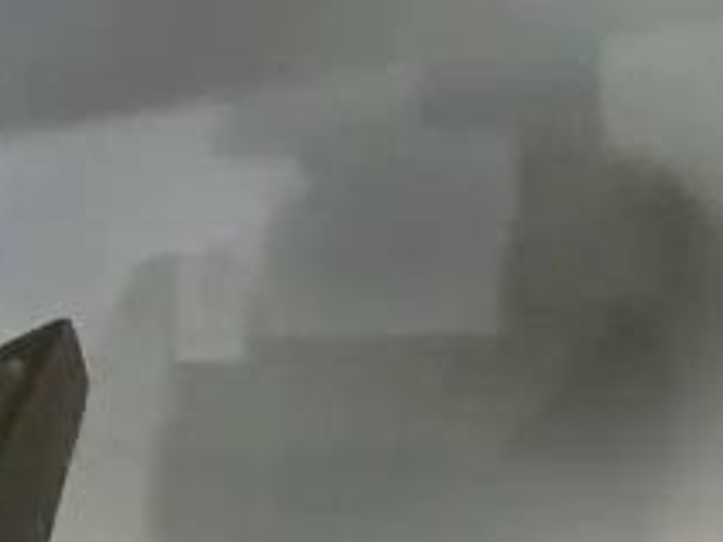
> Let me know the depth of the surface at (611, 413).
I'd estimate 182 millimeters.
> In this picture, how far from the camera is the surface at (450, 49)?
200 millimeters or so.
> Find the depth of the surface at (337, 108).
Its depth is about 199 millimeters.
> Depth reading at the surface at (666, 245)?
Depth: 189 millimeters.
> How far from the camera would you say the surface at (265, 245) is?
I'd estimate 193 millimeters.
